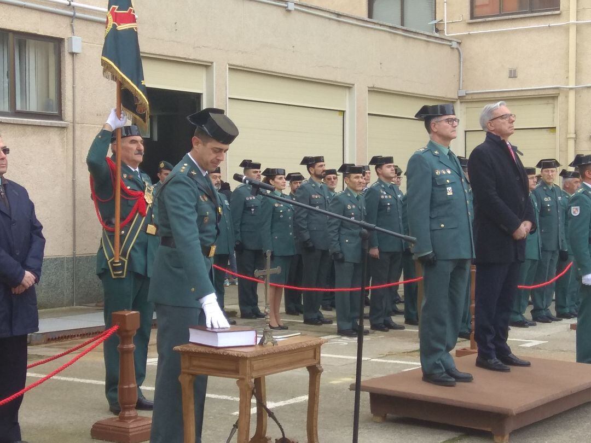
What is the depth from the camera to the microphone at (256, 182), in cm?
497.7
